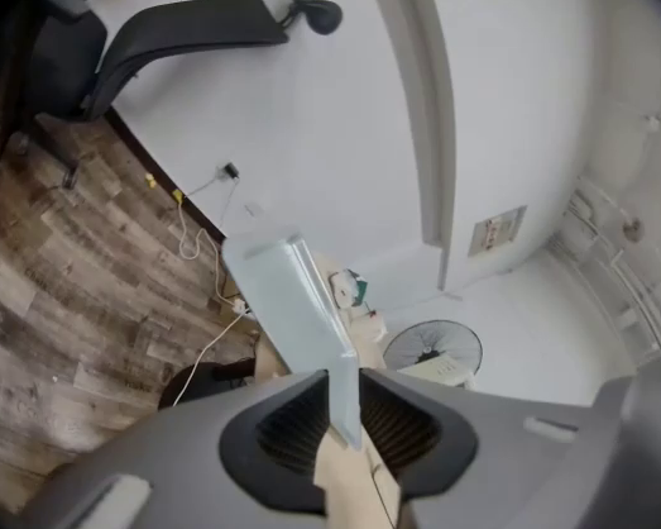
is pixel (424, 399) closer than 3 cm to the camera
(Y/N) N.
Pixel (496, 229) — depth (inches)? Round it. 48 in.
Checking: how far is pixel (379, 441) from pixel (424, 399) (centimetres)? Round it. 4 cm.
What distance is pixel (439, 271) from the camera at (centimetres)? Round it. 155 cm.
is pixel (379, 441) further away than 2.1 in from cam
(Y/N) Y.
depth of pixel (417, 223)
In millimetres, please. 1266 mm.
